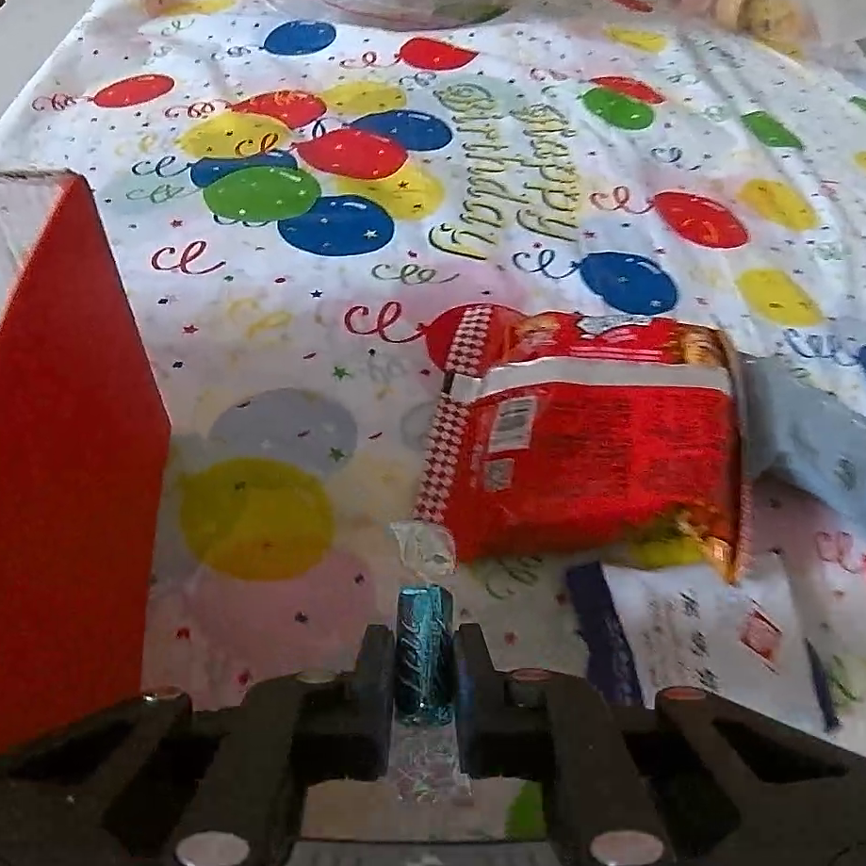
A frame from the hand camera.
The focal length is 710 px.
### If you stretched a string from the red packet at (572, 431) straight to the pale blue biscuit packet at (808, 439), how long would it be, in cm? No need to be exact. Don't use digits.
Nine centimetres

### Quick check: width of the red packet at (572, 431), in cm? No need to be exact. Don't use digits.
Nine centimetres

